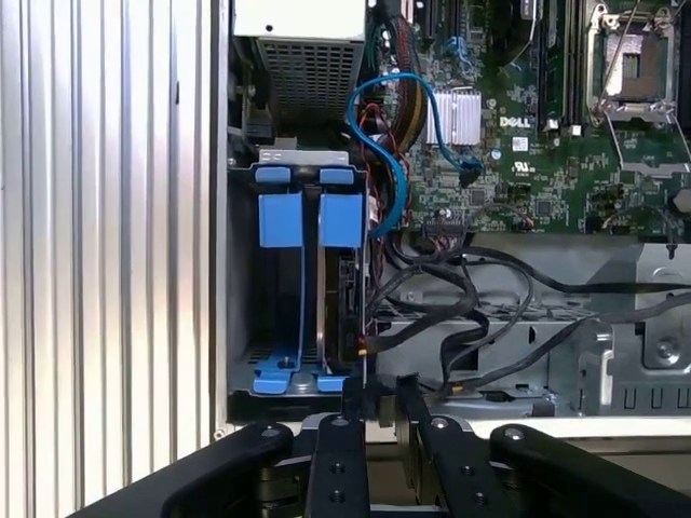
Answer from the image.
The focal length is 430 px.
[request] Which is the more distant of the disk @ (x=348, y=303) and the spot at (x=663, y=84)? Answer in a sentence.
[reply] When the disk @ (x=348, y=303) and the spot at (x=663, y=84) are compared by camera distance, the farther is the spot at (x=663, y=84).
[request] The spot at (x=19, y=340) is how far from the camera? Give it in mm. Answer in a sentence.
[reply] From the lens, the spot at (x=19, y=340) is about 346 millimetres away.
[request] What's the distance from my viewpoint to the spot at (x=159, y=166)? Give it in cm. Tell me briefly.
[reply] The depth of the spot at (x=159, y=166) is 35.4 centimetres.
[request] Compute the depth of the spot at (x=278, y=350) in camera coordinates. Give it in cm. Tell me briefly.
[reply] The spot at (x=278, y=350) is at a depth of 27.8 centimetres.
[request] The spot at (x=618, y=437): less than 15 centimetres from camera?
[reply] no
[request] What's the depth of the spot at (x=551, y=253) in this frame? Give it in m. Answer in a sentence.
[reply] The z-distance from the camera to the spot at (x=551, y=253) is 0.375 metres.
